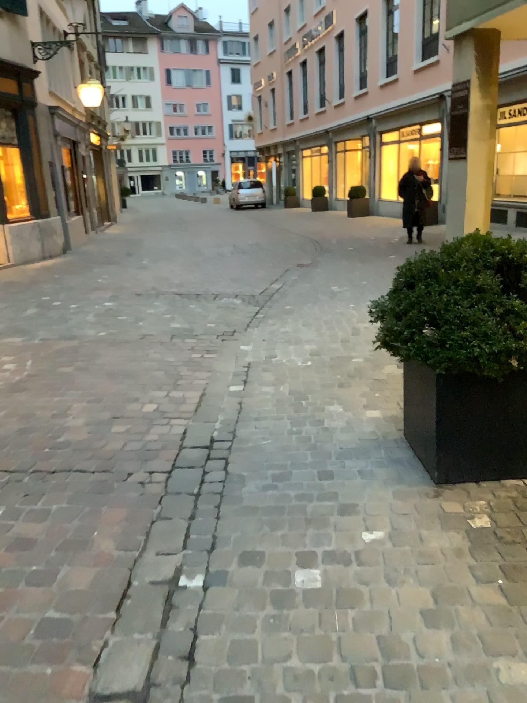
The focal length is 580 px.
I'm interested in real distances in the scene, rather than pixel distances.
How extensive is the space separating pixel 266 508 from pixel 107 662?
91 cm

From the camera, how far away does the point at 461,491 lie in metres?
2.43

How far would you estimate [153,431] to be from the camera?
127 inches

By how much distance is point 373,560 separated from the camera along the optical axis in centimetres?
204

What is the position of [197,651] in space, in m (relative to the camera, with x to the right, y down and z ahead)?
(-0.19, 0.89, 1.70)

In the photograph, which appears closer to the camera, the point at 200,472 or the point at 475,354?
the point at 475,354

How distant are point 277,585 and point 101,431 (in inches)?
63.6

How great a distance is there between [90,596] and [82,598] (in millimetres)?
27

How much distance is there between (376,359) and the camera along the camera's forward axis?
13.8 ft

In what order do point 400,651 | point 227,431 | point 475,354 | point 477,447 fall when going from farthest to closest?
point 227,431 > point 477,447 > point 475,354 > point 400,651

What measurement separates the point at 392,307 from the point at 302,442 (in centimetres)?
91

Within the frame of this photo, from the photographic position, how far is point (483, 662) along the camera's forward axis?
1.60 meters

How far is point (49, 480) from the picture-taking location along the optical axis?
106 inches

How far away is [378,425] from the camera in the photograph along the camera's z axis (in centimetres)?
315

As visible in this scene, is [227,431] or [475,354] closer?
[475,354]

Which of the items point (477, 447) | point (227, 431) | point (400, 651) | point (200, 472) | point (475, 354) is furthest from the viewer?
point (227, 431)

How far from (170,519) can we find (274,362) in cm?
207

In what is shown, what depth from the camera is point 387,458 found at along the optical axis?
9.07 ft

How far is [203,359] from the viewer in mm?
4449

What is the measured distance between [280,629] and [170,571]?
1.59 ft

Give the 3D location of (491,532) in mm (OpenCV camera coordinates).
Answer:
(838, 692, 2141)

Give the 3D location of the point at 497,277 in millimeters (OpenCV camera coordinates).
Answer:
(922, -261, 2299)

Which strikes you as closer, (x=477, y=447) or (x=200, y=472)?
(x=477, y=447)
